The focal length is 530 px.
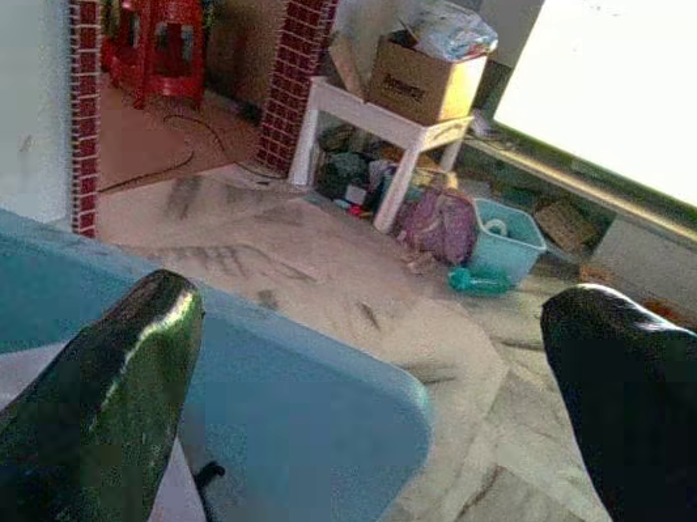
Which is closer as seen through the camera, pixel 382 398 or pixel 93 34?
pixel 382 398

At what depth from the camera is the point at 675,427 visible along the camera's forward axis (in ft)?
0.220

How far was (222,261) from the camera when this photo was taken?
143.9 centimetres

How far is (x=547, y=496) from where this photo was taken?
3.515ft

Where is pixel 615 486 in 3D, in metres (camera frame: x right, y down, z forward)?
(0.040, 0.034, 0.079)

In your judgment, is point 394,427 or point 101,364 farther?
point 394,427

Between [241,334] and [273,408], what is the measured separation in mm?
52

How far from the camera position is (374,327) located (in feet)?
4.538

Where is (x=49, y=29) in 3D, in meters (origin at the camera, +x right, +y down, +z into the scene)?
(-0.592, -0.458, 1.023)

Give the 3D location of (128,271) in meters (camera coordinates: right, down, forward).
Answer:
(-0.140, 0.007, 0.329)

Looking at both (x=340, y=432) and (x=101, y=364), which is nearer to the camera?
(x=101, y=364)

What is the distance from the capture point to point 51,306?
0.339 metres

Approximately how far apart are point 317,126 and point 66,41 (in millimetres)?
963

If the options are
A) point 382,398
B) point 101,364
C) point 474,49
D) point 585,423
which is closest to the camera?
point 101,364

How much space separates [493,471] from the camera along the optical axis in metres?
1.087

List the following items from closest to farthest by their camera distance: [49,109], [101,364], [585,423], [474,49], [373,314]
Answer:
[101,364] < [585,423] < [49,109] < [373,314] < [474,49]

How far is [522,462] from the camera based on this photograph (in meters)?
1.132

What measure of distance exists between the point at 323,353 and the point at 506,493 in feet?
2.967

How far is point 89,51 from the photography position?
110.2 centimetres

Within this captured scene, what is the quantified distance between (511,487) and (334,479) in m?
0.875

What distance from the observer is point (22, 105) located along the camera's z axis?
41.13 inches
